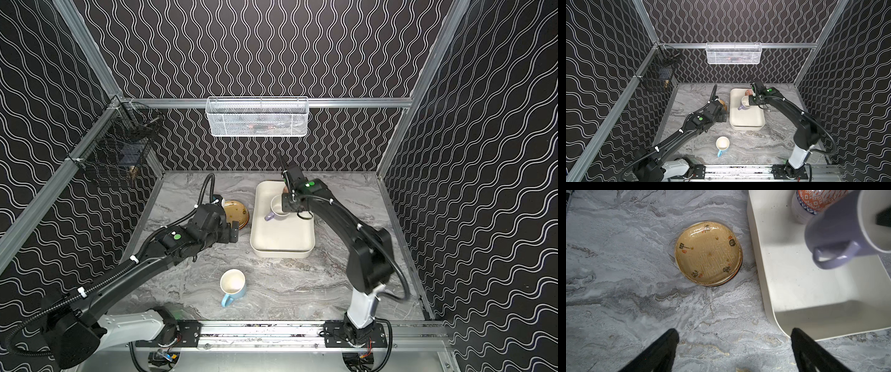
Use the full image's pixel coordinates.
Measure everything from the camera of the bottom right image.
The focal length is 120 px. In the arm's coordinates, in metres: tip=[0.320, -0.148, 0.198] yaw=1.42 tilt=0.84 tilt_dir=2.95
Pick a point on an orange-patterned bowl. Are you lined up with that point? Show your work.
Orange-patterned bowl: at (822, 190)
Going straight down, the gripper lands at: (730, 325)
Gap right in the image ≈ 0.254 m
Gap up in the image ≈ 0.319 m
Image right, in the arm's axes = (cos(yaw), sin(yaw)) = (cos(1.42), sin(1.42)) = (0.150, 0.989)
Image up, in the arm's axes = (-sin(yaw), cos(yaw)) = (-0.989, 0.150)
Move = gap right * image right + gap up * image up = 0.254 * (0.150, 0.989) + 0.319 * (-0.989, 0.150) = (-0.277, 0.299) m
New position = tip + move = (0.320, -0.148) + (-0.277, 0.299) = (0.043, 0.151) m
Length of the move = sqrt((-0.277)^2 + 0.299^2) = 0.408 m
Lined up (within 0.02 m)? 0.408 >= 0.02, so no
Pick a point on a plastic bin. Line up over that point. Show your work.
Plastic bin: at (753, 223)
Going straight down, the gripper lands at: (730, 325)
Gap right in the image ≈ 0.053 m
Gap up in the image ≈ 0.208 m
Image right, in the arm's axes = (cos(yaw), sin(yaw)) = (cos(1.42), sin(1.42)) = (0.150, 0.989)
Image up, in the arm's axes = (-sin(yaw), cos(yaw)) = (-0.989, 0.150)
Move = gap right * image right + gap up * image up = 0.053 * (0.150, 0.989) + 0.208 * (-0.989, 0.150) = (-0.198, 0.084) m
New position = tip + move = (0.320, -0.148) + (-0.198, 0.084) = (0.122, -0.064) m
Length of the move = sqrt((-0.198)^2 + 0.084^2) = 0.215 m
Lined up already (within 0.02 m)? 0.215 >= 0.02, so no
